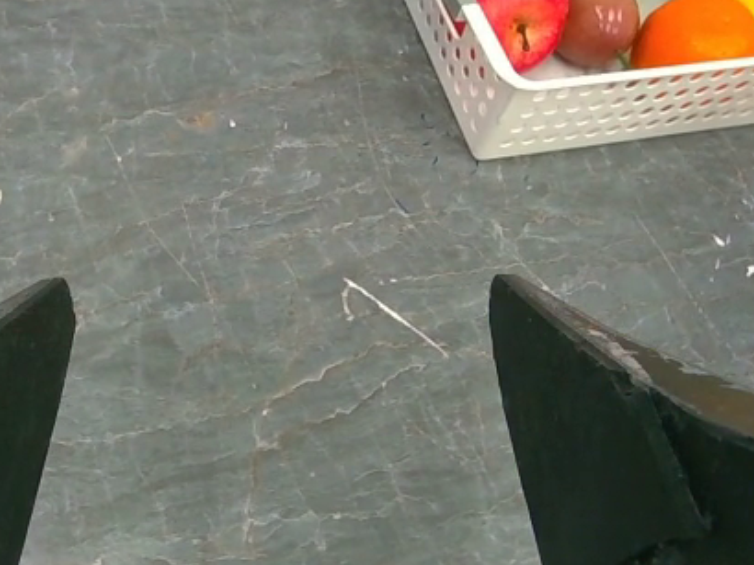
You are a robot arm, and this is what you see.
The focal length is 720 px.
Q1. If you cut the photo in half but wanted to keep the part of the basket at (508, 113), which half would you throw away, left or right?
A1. Left.

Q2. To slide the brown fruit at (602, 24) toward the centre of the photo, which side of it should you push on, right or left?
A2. Right.

